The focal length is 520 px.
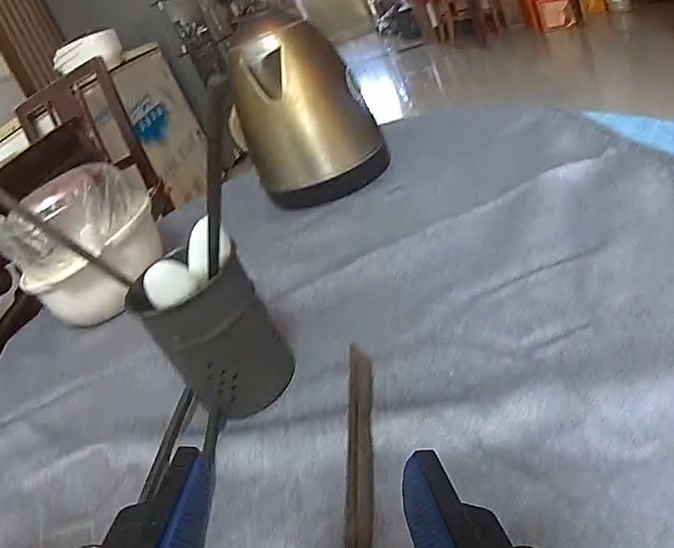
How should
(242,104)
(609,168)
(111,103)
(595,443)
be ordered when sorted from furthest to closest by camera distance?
1. (111,103)
2. (242,104)
3. (609,168)
4. (595,443)

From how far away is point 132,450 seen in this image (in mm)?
335

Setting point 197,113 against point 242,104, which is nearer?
point 242,104

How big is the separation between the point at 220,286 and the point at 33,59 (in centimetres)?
265.0

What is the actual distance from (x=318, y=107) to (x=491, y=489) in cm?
40.4

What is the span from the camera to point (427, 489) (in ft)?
0.328

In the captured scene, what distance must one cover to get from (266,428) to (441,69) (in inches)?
130.08

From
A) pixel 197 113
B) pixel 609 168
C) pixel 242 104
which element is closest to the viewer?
pixel 609 168

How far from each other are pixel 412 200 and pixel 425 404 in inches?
9.89

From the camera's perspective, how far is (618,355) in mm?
256

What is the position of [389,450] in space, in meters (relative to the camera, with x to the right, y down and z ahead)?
(0.029, 0.093, 0.265)

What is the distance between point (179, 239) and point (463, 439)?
0.480 meters

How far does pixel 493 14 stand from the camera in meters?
3.598

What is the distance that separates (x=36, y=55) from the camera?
7.253 feet

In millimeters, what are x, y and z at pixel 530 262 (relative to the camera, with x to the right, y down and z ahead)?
(136, -10, 349)

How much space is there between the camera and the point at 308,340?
14.49 inches

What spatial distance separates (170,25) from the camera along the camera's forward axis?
2.473m

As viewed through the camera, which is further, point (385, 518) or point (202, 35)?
point (202, 35)

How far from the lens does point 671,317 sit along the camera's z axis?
0.855ft

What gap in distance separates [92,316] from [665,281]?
52.2cm

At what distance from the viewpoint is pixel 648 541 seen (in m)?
0.170

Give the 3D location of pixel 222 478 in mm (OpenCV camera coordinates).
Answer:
(-67, 120, 287)
